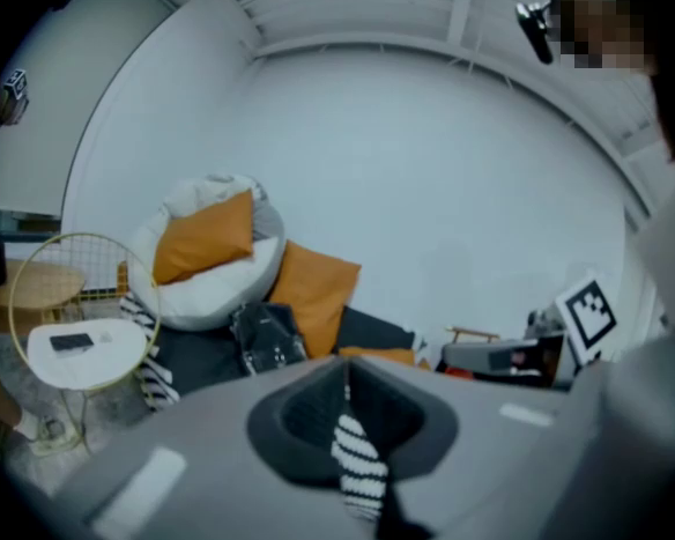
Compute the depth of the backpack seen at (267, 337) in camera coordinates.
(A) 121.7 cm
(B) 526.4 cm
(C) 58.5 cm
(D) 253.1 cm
C
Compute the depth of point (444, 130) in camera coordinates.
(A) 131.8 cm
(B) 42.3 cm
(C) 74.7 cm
C
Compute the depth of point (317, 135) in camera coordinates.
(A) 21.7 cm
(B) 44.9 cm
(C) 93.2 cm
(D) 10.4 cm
C
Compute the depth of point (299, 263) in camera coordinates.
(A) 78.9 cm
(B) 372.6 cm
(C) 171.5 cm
A
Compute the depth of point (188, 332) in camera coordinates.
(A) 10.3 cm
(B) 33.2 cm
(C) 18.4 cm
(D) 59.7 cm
D
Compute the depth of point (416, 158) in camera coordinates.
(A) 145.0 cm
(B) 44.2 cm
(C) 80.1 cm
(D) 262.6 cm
C
